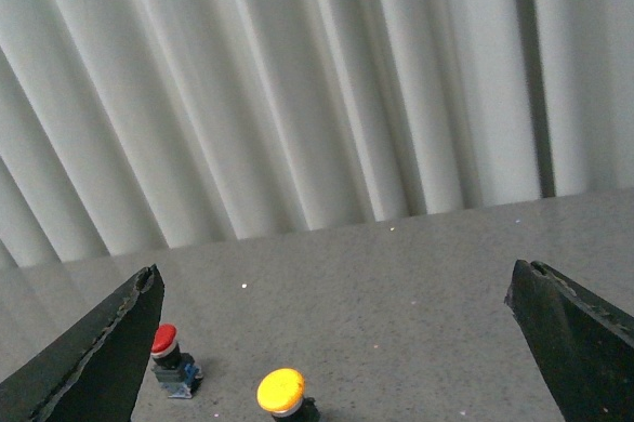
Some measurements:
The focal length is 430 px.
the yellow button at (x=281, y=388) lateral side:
left
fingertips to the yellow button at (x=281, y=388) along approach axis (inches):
5.1
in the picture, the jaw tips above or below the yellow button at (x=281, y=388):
above
